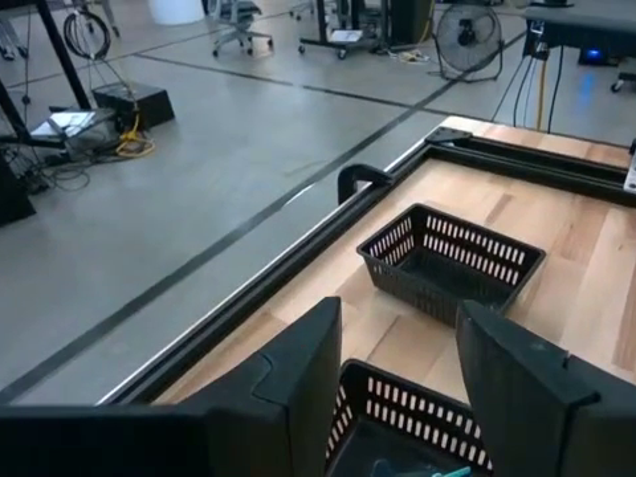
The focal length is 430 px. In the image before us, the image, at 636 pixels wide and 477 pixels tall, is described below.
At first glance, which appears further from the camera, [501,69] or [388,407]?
[501,69]

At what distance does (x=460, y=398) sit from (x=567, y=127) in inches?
115.42

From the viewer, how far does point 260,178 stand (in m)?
2.552

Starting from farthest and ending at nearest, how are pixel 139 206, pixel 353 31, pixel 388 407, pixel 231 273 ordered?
pixel 353 31 → pixel 139 206 → pixel 231 273 → pixel 388 407

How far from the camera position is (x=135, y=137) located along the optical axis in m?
3.172

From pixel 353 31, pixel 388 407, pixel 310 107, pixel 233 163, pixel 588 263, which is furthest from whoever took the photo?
pixel 353 31

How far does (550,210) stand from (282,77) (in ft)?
12.666

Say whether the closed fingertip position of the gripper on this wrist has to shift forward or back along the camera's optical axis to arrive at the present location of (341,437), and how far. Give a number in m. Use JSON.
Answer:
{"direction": "forward", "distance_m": 0.215}

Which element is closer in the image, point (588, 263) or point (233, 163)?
point (588, 263)

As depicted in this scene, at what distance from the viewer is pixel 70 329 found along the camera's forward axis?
1.712 metres

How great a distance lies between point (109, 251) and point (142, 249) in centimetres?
16.1

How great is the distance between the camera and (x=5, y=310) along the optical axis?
1841 mm

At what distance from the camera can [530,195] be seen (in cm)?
57.2

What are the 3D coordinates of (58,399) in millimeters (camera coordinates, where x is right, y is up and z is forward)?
(-825, -517, 1446)

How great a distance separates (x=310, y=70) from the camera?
4.142 meters

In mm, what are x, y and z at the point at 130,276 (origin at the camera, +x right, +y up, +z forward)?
(-808, -165, 1945)

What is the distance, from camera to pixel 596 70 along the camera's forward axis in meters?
3.518

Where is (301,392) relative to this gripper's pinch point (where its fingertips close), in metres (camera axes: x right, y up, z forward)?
(-0.023, -0.004, -0.041)

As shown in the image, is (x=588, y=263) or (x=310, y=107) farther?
(x=310, y=107)

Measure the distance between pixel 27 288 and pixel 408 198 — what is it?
1.943m

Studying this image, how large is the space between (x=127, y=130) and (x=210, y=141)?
2.227ft

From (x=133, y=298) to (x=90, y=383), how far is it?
405 millimetres

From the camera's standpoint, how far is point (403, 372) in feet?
1.217

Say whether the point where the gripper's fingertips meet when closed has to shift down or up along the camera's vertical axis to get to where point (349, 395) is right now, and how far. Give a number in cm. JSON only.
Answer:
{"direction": "down", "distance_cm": 10.0}

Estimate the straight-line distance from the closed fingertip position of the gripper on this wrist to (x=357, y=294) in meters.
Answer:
0.351

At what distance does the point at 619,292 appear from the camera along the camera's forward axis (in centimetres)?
41.4

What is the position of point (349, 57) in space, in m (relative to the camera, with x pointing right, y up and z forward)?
(0.330, 1.869, 4.425)
